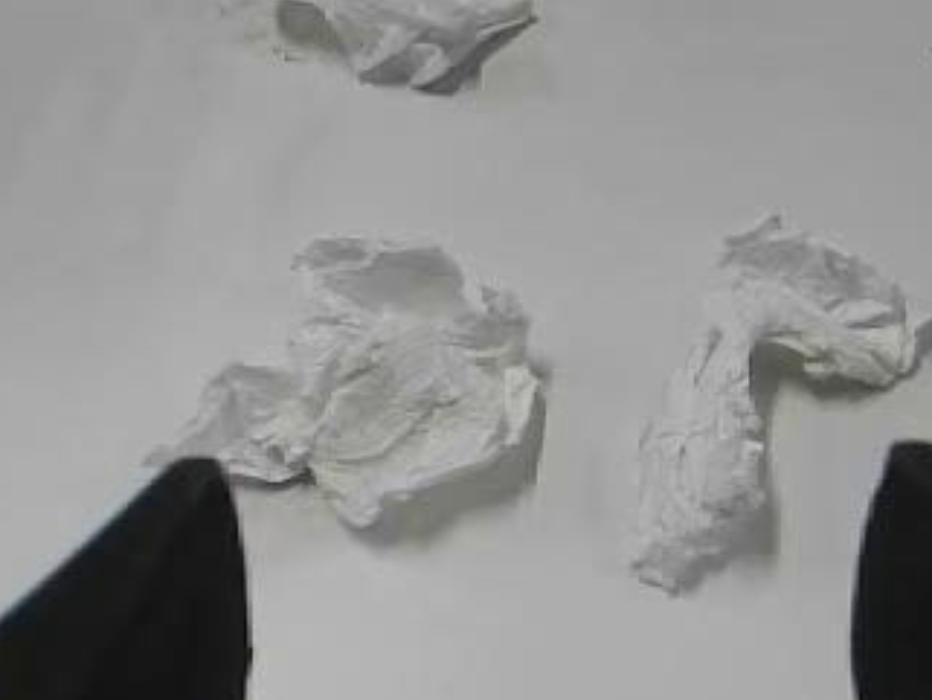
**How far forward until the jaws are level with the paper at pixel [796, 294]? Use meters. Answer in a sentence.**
The forward offset of the paper at pixel [796, 294] from the gripper's fingertips along the gripper's pointing direction is 0.266 meters.

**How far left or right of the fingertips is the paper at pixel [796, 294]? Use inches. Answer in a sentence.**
With respect to the gripper tips, the lateral displacement of the paper at pixel [796, 294] is 2.8 inches right.

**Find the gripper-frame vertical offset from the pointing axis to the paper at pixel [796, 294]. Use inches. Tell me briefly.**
You'd move 4.0 inches down.

